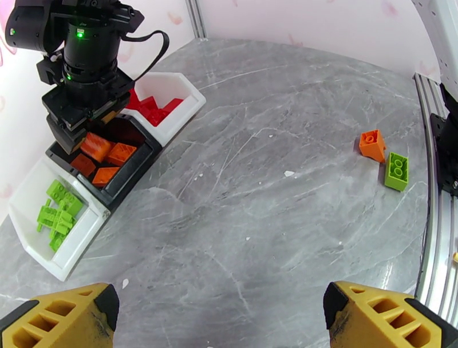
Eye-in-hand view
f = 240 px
<question>If you covered the left half of this photo with your hand, would most of the orange brick at (372, 143) still be visible?</question>
<answer>yes</answer>
<question>Suppose the image is mirrored so that its top and bottom trade places. Is the green brick at (397, 171) then on the right or left side?</question>
<answer>right</answer>
<question>Sweeping right in the camera image, does the gripper travel toward or away from the orange brick at (372, 143)?</question>
<answer>toward</answer>
